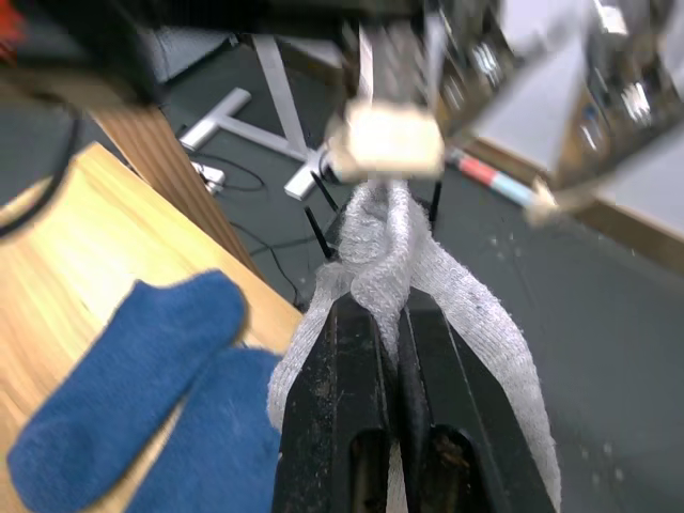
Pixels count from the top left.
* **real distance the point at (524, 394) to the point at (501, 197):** 41.3in
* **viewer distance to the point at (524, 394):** 3.6in
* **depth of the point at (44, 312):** 13.1in
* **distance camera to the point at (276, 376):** 3.8in
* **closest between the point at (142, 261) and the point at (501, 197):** the point at (142, 261)
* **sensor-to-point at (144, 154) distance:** 14.5in
